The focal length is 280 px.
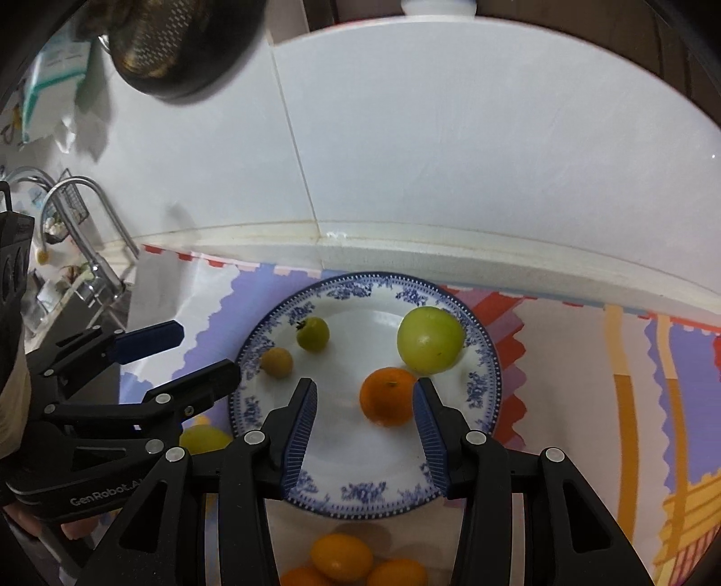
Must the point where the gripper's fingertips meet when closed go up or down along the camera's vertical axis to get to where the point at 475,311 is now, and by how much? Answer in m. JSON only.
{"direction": "up", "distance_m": 0.035}

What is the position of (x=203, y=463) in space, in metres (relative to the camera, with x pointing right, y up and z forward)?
(-0.048, -0.046, 0.063)

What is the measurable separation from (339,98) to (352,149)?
0.153 ft

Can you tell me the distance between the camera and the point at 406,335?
0.193m

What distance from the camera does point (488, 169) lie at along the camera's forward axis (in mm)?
180

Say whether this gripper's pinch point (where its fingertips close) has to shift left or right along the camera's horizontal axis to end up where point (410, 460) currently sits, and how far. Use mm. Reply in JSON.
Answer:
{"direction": "right", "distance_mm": 29}

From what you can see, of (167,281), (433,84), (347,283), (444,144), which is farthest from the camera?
(167,281)

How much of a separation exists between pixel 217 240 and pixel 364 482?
13.05 inches

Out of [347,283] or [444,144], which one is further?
[347,283]

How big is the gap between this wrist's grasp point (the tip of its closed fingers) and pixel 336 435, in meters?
0.080

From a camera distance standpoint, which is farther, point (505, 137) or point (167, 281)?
point (167, 281)

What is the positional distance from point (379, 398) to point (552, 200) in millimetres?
205

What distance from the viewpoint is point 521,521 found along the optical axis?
4.78 inches

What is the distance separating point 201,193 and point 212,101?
12.7cm

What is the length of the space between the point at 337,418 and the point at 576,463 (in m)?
0.188

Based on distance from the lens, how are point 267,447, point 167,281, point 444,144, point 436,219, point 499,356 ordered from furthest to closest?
point 167,281 → point 436,219 → point 499,356 → point 444,144 → point 267,447

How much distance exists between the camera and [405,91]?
153 mm

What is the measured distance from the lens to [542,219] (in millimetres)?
193

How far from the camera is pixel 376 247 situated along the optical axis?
0.259 metres

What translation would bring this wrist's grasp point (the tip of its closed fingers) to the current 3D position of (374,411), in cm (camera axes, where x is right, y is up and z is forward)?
(0.5, -2.8, 4.0)

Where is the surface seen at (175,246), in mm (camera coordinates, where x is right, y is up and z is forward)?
(-295, 99, 354)

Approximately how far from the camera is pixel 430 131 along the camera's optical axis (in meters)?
0.172

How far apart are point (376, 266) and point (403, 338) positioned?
0.338 ft

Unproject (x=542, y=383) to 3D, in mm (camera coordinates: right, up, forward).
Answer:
(143, -59, 185)

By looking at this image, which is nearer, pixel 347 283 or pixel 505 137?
pixel 505 137

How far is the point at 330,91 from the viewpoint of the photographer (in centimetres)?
16.4

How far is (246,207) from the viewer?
0.928 ft
